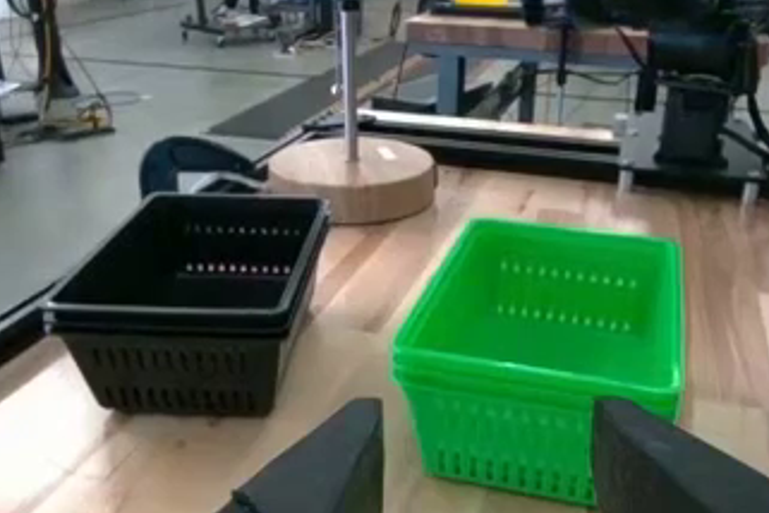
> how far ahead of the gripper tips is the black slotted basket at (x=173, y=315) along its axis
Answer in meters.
around 0.233 m
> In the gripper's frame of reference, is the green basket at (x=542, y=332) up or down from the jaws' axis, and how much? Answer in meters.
down: 0.111 m
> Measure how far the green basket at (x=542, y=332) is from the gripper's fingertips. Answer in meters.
around 0.337 m
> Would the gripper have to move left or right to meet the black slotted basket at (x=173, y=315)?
left
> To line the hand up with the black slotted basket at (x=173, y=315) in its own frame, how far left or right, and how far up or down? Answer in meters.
left: 0.127 m; down: 0.071 m
